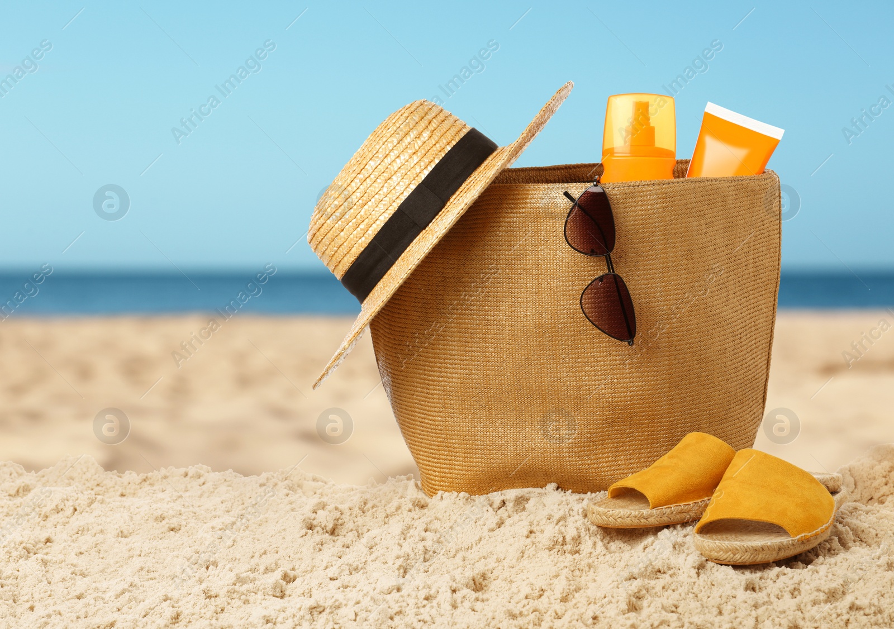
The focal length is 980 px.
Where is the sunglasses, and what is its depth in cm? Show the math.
Pixel: (600, 243)
Endpoints: (584, 191), (618, 339)
Span in pixels = sqrt((618 - 584)^2 + (339 - 191)^2) = 152 px
True span: about 14.1 cm
Depth = focal length * true span / span in pixels = 980 * 14.1 / 152 = 90.9 cm
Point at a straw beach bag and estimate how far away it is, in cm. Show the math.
Pixel: (556, 367)
Endpoints: (391, 403), (778, 256)
Span in pixels = sqrt((778 - 391)^2 + (403 - 256)^2) = 414 px
True span: about 40.3 cm
Depth = focal length * true span / span in pixels = 980 * 40.3 / 414 = 95.4 cm
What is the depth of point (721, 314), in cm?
97.2
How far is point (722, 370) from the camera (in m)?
0.983
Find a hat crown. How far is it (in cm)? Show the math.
Pixel: (379, 180)
Endpoints: (317, 254), (442, 107)
Span in pixels = sqrt((442 - 317)^2 + (254 - 107)^2) = 193 px
True span: about 18.8 cm
Depth = focal length * true span / span in pixels = 980 * 18.8 / 193 = 95.5 cm
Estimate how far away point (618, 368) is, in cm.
94.8
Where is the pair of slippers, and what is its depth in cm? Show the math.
Pixel: (727, 500)
Endpoints: (593, 502), (836, 511)
Span in pixels = sqrt((836 - 593)^2 + (511 - 502)^2) = 243 px
True span: about 21.1 cm
Depth = focal length * true span / span in pixels = 980 * 21.1 / 243 = 85.1 cm
